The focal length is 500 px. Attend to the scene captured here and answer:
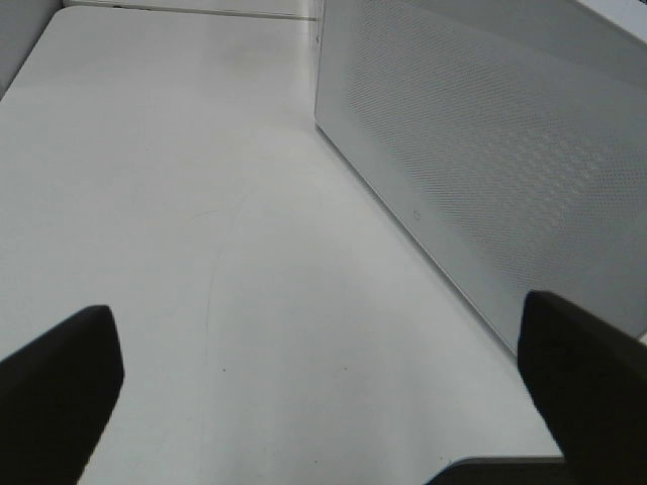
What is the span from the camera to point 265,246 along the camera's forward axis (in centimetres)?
44.5

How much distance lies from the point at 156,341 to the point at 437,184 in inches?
9.81

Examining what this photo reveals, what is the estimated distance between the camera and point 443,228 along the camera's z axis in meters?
0.413

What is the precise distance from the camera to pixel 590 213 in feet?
0.938

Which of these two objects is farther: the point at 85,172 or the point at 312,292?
the point at 85,172

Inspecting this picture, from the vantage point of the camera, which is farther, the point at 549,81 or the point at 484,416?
the point at 484,416

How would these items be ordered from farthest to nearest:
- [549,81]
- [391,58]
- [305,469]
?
1. [391,58]
2. [305,469]
3. [549,81]

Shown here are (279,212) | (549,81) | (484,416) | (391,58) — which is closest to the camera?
(549,81)

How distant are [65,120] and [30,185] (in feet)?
0.305

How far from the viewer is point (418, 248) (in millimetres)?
459

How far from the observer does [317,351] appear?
0.387 meters

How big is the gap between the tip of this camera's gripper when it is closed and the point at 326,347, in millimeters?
276

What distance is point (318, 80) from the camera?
50.3 cm

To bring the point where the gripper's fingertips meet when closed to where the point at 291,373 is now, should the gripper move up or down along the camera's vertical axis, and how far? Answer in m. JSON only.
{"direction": "down", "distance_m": 0.083}

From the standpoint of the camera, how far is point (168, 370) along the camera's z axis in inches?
14.49

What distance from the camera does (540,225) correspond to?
0.321 m

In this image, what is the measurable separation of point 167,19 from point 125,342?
0.461 m

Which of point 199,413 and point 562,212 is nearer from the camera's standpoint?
point 562,212

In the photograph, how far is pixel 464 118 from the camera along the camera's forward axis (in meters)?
0.346

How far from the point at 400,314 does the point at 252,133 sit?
25.4 cm

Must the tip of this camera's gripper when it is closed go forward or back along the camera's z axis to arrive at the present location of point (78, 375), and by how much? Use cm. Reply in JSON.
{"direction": "back", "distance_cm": 1.8}

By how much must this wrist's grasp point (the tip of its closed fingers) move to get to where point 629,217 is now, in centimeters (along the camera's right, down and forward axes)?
(16.3, -3.3, 14.5)

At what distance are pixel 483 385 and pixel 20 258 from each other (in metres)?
0.385

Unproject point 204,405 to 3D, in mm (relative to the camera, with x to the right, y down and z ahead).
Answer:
(-82, 131, 354)

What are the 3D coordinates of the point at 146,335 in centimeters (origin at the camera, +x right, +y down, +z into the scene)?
(-13.4, 8.8, 38.3)

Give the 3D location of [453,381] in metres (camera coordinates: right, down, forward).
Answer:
(0.100, 0.122, 0.380)

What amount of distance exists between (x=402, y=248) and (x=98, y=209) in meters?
0.279
